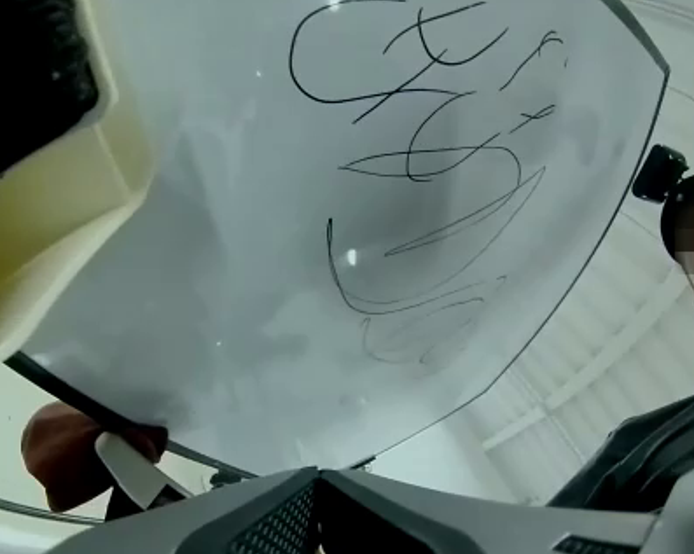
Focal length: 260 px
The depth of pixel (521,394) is 226.2 centimetres.
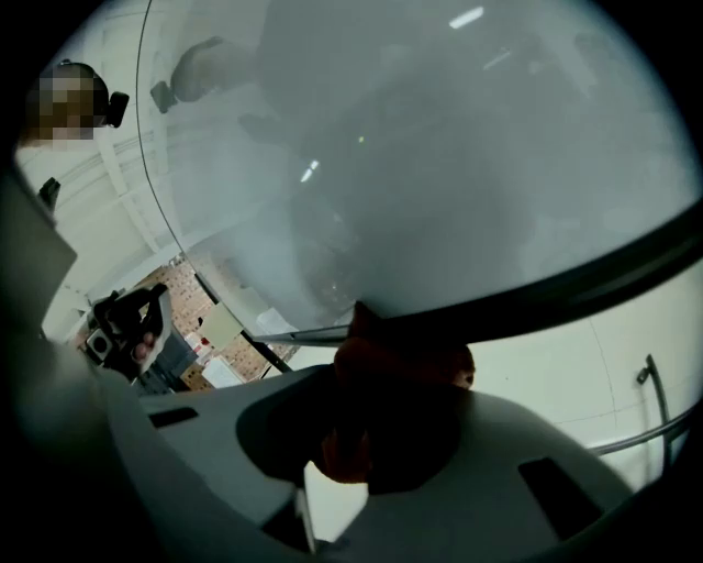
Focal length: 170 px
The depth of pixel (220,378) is 156.7 centimetres.
